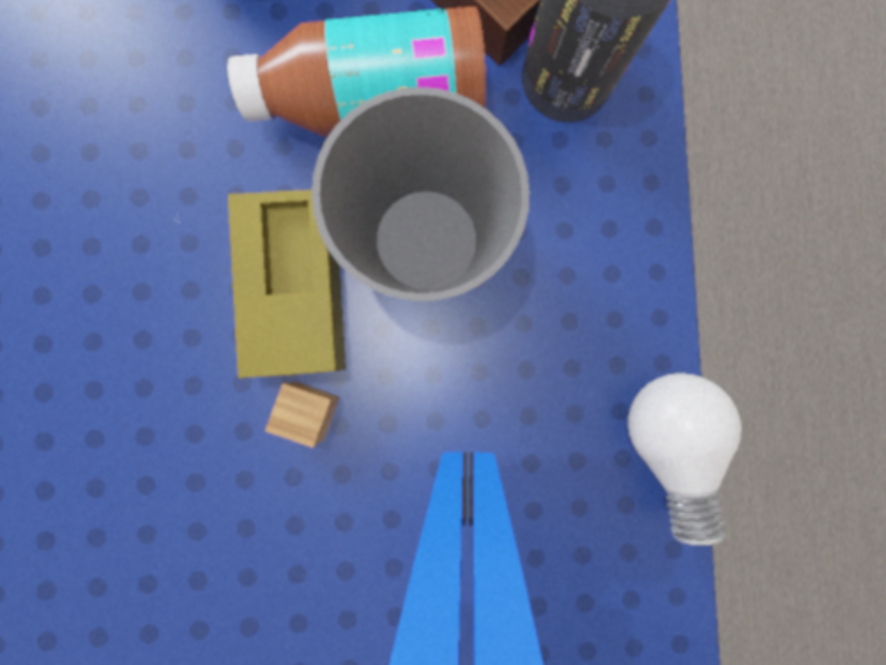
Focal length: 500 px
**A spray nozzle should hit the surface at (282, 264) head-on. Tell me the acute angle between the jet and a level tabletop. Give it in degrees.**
90

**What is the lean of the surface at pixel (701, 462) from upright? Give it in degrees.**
59

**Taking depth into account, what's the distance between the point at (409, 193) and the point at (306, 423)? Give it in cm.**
13.7

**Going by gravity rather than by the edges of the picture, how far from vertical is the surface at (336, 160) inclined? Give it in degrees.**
10

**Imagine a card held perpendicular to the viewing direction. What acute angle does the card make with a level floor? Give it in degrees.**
3

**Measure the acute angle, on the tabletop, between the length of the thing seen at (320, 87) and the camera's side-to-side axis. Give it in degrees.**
7

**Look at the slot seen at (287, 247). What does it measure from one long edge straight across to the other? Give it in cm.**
2.4

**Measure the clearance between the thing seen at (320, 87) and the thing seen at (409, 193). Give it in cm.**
2.1

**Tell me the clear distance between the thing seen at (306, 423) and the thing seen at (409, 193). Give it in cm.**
6.5

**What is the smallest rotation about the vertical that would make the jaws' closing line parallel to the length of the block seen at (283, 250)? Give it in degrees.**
85

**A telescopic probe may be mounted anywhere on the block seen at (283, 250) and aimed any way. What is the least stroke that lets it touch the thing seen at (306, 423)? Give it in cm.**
0.4

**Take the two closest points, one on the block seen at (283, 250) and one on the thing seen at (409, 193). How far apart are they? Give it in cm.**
1.4

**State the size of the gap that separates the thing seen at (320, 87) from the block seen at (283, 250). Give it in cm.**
3.1

